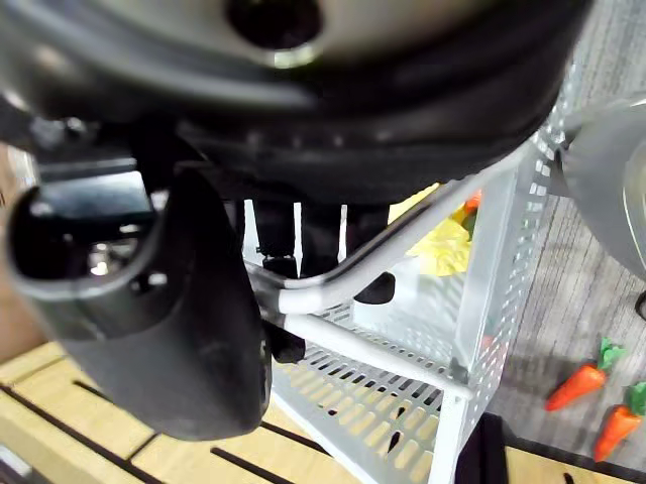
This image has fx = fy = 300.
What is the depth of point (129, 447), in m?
0.499
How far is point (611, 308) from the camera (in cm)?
61.1
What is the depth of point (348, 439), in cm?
24.6
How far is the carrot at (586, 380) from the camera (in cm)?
63.2
